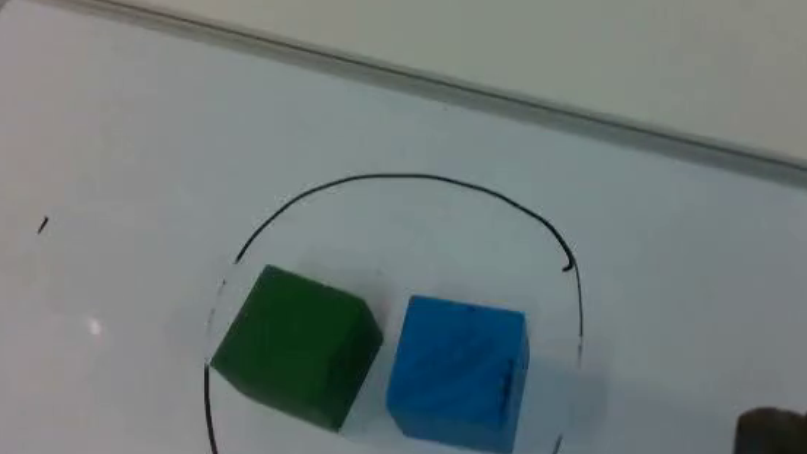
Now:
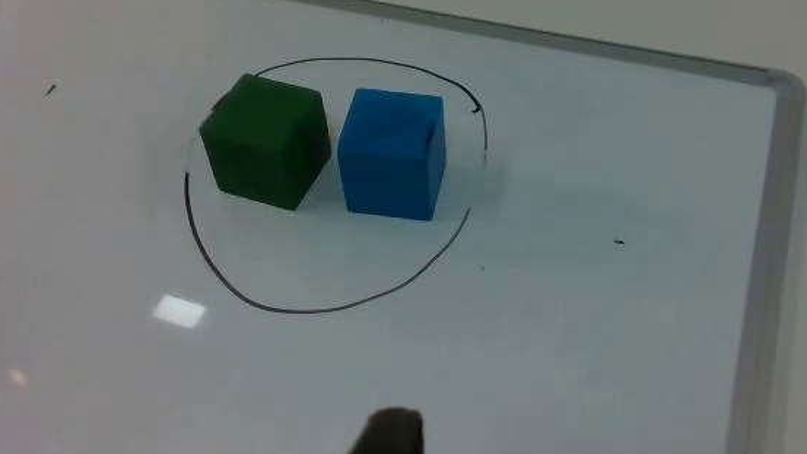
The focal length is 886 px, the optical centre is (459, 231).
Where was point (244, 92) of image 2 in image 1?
[268, 300]
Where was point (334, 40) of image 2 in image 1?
[386, 142]
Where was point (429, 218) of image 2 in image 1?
[509, 451]
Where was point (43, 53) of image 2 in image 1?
[32, 164]
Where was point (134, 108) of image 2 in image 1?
[143, 256]
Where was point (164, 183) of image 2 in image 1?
[180, 380]
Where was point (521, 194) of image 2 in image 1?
[627, 413]
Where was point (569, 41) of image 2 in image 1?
[691, 146]
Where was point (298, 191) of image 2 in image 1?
[342, 413]
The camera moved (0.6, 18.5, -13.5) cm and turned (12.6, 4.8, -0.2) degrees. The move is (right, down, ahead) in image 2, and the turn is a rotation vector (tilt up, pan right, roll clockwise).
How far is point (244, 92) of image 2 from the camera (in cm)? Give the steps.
Same point in image 1: (268, 300)
Lens distortion: small
With the camera's turn undone = (268, 300) rotated by (-12.6, -4.8, 0.2) degrees = (178, 506)
Shift in y = 506 − 92 = 414 px
Pixels from centre = 506 − 231 = 275 px
Depth = (focal length × move down − pixels from centre × move ahead) / shift = (886 × 18.5 − 275 × (-13.5)) / 414 = (16391 − (-3712.5)) / 414 = 20103.5 / 414 = 48.6 cm
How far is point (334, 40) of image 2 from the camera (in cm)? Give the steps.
Same point in image 1: (386, 142)
Lens distortion: small
With the camera's turn undone = (386, 142) rotated by (-12.6, -4.8, 0.2) degrees = (310, 337)
Shift in y = 337 − 40 = 297 px
Pixels from centre = 337 − 231 = 106 px
Depth = (focal length × move down − pixels from centre × move ahead) / shift = (886 × 18.5 − 106 × (-13.5)) / 297 = (16391 − (-1431)) / 297 = 17822 / 297 = 60.0 cm
